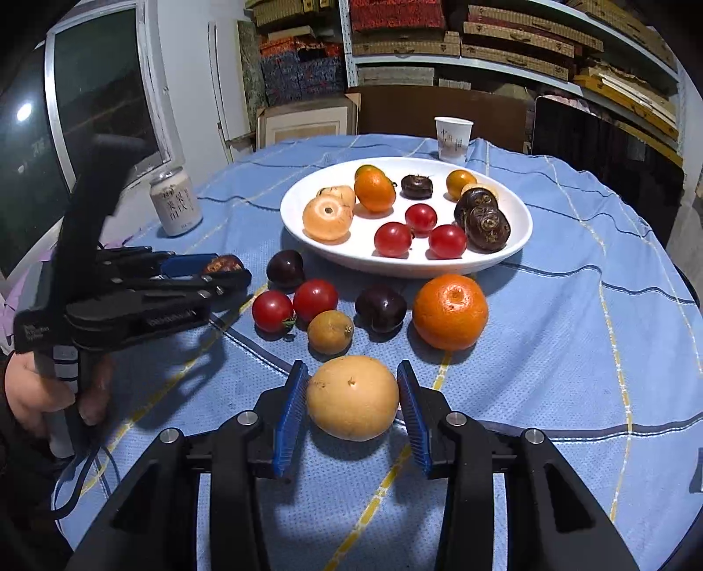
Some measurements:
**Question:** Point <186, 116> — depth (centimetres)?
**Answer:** 95.7

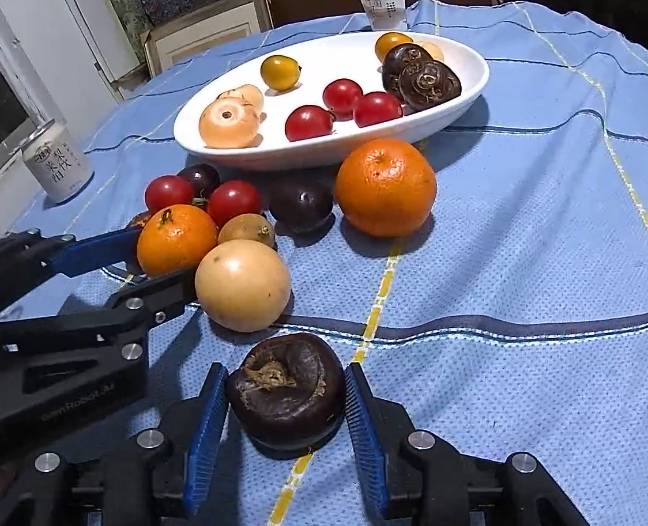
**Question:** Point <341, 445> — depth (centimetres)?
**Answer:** 11.2

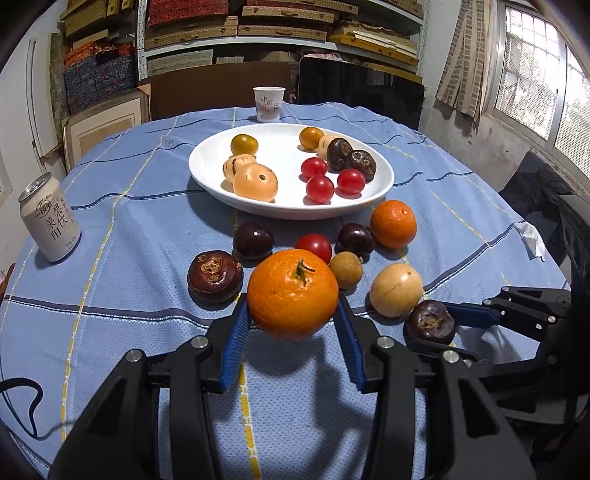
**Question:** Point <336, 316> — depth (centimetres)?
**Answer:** 10.8

